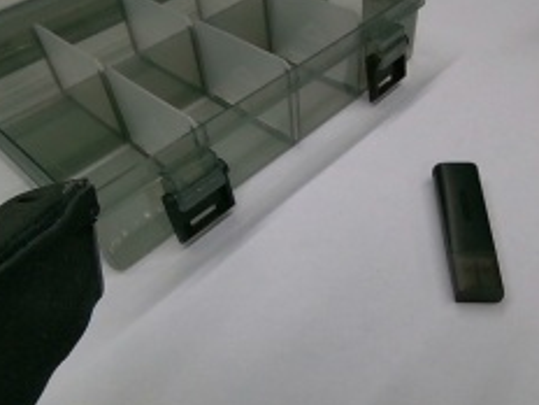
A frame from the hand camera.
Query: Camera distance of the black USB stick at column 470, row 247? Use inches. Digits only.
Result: 7.1
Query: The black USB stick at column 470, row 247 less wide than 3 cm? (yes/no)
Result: yes
